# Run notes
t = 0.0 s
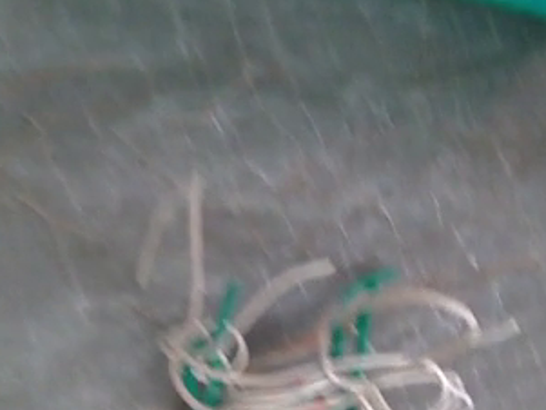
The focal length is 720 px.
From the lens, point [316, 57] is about 27.1 cm away.
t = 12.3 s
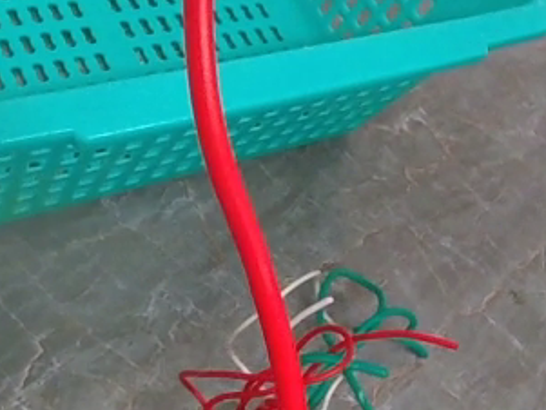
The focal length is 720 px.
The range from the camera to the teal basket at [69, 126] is 16.9 cm.
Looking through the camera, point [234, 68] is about 19.5 cm away.
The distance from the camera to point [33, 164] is 21.4 cm.
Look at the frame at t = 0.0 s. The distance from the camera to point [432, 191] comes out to 28.6 cm.
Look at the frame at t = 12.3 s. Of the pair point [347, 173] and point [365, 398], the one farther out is point [347, 173].
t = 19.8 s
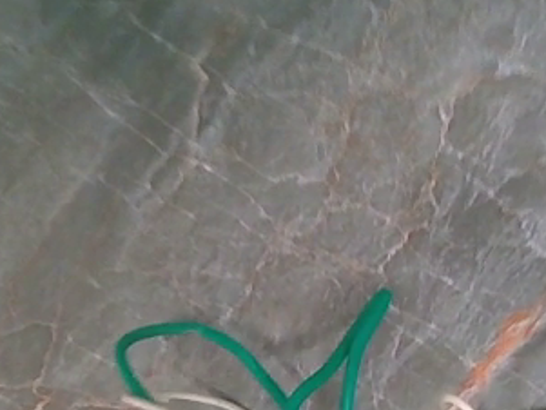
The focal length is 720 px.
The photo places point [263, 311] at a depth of 17.0 cm.
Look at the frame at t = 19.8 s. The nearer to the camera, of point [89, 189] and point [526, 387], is point [526, 387].
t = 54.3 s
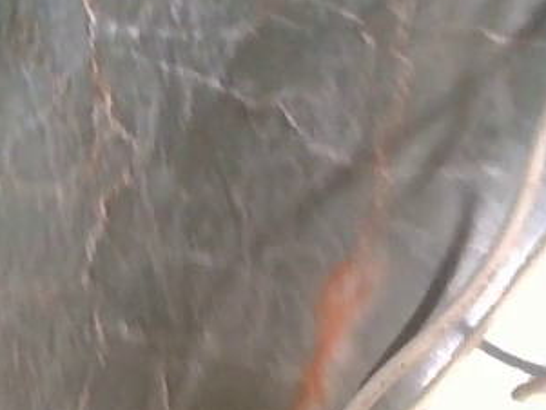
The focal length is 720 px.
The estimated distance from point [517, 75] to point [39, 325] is 6.7 cm.
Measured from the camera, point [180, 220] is 8.9 cm away.
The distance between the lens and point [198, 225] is 8.9 cm.
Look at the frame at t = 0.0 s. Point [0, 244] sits 20.7 cm from the camera.
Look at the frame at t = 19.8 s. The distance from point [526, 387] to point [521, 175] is 4.7 cm.
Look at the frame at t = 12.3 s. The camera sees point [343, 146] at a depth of 33.9 cm.
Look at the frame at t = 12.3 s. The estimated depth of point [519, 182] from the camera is 36.6 cm.
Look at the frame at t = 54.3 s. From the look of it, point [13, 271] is 9.0 cm from the camera.
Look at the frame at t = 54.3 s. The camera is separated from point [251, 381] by 9.3 cm.
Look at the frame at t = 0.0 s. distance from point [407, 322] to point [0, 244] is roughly 14.8 cm
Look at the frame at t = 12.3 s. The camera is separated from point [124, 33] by 32.8 cm.
